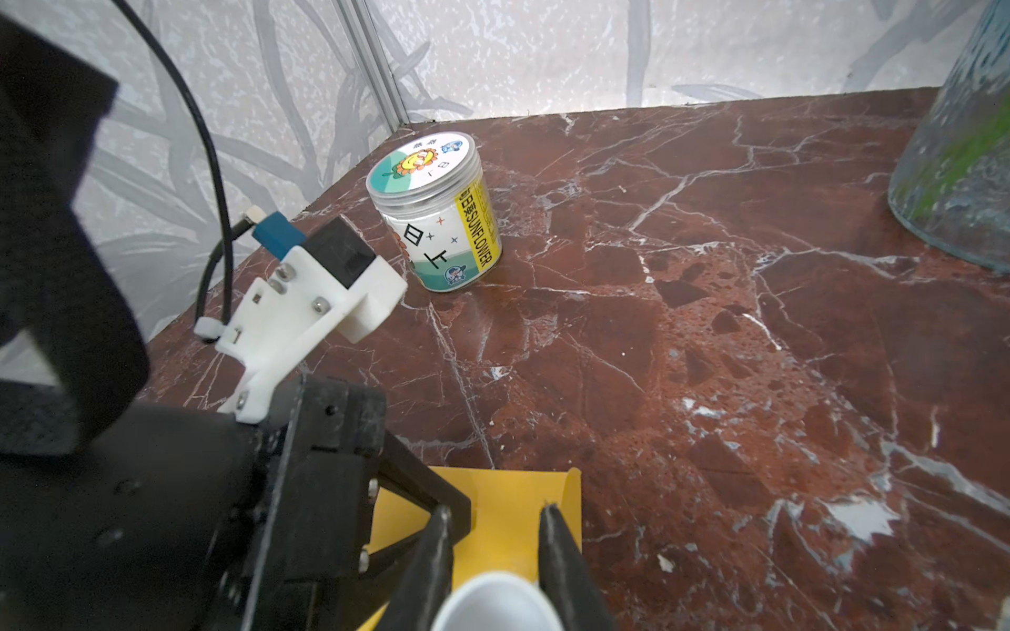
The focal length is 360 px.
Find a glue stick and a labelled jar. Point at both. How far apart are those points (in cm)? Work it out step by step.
Glue stick: pixel (495, 601), depth ≈ 6.5 cm
Labelled jar: pixel (437, 213), depth ≈ 24.2 cm
Gap in the image plane ≈ 12.1 cm
Depth gap = 24.2 - 6.5 = 17.7 cm
Straight-line distance = sqrt(gap in the image plane^2 + depth gap^2) = sqrt(12.1^2 + 17.7^2) = 21.4 cm
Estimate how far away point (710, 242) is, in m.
0.25
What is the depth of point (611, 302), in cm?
24.0
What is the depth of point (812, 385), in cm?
17.5
